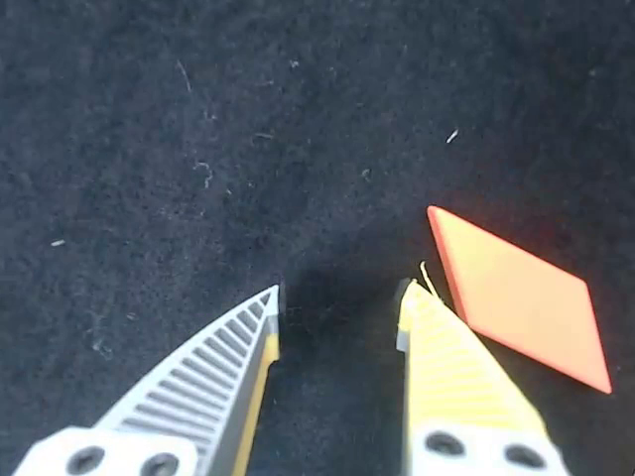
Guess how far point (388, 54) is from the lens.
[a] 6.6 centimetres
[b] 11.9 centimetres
b
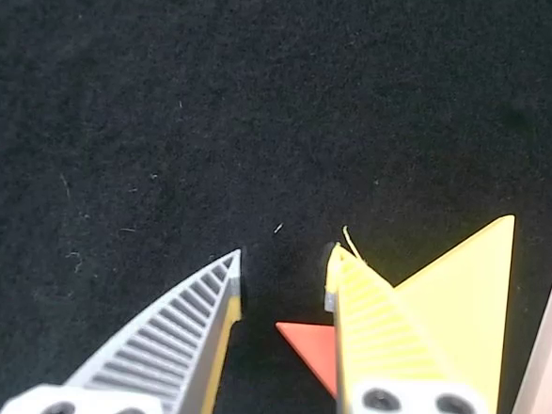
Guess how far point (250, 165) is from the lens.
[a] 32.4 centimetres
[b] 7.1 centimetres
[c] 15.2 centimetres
c
